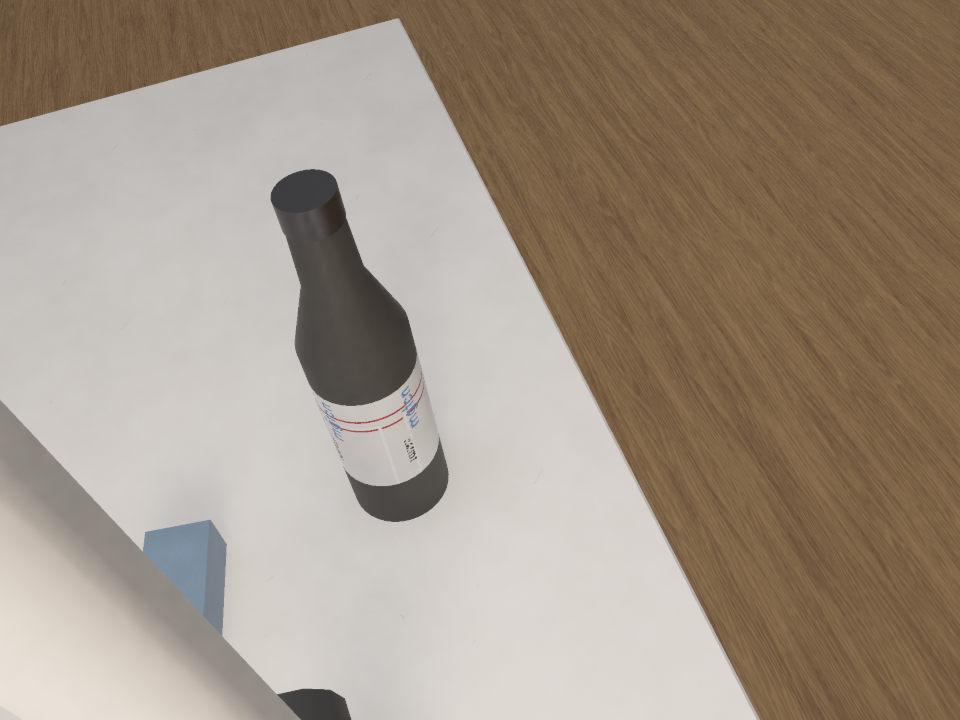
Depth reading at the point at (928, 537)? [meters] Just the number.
1.480

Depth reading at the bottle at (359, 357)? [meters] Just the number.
0.451

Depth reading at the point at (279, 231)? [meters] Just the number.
0.754

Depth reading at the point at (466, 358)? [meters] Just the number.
0.639

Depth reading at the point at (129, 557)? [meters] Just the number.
0.205

